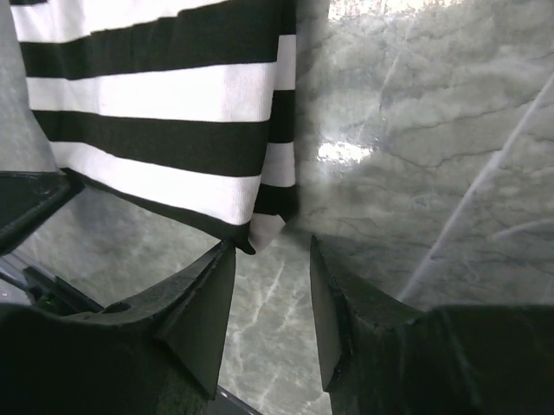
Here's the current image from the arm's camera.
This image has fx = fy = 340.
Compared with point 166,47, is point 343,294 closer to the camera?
yes
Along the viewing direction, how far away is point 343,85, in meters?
0.118 m
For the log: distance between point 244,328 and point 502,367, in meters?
0.192 m
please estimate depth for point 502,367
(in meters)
0.030 m
